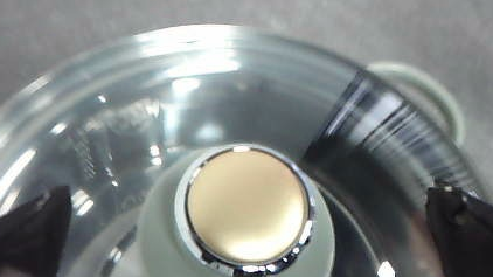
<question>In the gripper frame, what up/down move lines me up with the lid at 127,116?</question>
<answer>Shift 4 cm down.</answer>
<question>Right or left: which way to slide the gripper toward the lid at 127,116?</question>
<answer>That's left.</answer>
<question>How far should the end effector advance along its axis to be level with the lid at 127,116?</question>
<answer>14 cm in the pointing direction.</answer>
